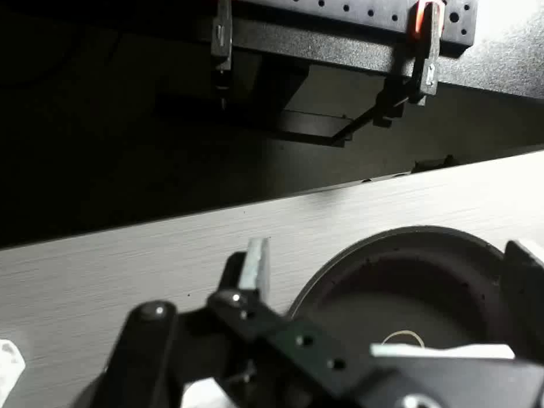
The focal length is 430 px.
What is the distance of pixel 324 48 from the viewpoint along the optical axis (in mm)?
422

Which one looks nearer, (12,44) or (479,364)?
(479,364)

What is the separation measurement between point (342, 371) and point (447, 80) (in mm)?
421

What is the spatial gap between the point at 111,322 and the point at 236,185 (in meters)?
0.858

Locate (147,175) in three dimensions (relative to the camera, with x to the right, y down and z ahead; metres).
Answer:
(-0.358, -0.082, 1.263)

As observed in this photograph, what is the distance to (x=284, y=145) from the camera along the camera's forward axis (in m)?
1.300

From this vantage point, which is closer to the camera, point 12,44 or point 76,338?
point 76,338

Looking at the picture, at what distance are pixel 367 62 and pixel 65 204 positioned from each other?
1.067m

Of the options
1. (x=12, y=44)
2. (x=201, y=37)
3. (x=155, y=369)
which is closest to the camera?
(x=155, y=369)

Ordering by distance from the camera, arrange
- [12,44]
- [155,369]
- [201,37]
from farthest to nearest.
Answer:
[12,44] → [201,37] → [155,369]

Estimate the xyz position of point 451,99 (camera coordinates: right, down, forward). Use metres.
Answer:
(0.586, -0.342, 1.353)

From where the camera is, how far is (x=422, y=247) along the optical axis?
1.467 ft

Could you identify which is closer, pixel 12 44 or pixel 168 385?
pixel 168 385

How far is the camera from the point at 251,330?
3.99 inches

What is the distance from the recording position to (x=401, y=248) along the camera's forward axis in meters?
0.451

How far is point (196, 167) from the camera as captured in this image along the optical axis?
1276 millimetres

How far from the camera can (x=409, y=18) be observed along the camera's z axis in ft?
1.363

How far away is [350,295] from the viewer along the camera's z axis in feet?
1.536

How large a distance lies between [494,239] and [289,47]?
1.050 ft

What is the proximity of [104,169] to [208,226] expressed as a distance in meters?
0.903

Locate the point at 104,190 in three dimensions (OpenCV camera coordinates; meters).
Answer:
(-0.474, -0.039, 1.252)

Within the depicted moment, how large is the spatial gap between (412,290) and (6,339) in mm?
413

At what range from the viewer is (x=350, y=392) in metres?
0.076
